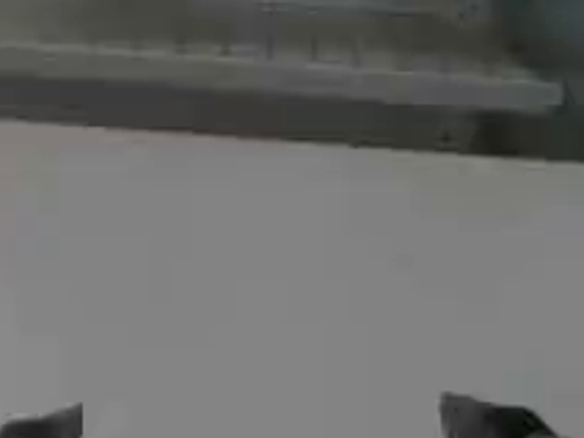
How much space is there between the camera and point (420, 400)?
332 mm

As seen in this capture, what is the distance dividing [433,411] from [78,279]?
0.549 feet

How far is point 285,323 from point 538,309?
11.9cm

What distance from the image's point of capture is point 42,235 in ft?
1.451

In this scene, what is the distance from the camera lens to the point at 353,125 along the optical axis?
4.936 feet

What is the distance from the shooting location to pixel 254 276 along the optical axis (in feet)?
1.378

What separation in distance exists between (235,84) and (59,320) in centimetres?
79.7

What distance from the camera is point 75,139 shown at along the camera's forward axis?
589 millimetres

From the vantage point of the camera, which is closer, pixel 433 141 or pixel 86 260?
pixel 86 260

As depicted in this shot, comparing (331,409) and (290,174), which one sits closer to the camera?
(331,409)

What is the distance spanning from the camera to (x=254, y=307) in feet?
1.288

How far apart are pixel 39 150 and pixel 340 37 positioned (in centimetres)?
79.3

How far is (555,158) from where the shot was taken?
48.54 inches

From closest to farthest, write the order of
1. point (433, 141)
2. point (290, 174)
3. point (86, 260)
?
point (86, 260), point (290, 174), point (433, 141)

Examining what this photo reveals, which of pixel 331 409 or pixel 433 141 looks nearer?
pixel 331 409

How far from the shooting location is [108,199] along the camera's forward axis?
495mm

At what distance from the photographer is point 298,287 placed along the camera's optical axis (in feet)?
1.350

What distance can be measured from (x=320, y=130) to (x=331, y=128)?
0.061ft

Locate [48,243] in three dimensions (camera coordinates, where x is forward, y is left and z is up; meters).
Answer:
(0.432, 0.117, -0.012)

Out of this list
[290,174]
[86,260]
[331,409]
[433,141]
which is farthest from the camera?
[433,141]

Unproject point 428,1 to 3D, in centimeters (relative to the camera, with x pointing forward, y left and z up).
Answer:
(148.2, -21.6, 34.8)

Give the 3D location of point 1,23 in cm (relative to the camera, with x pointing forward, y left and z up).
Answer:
(121.9, 39.5, 26.4)

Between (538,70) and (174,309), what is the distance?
3.133 feet
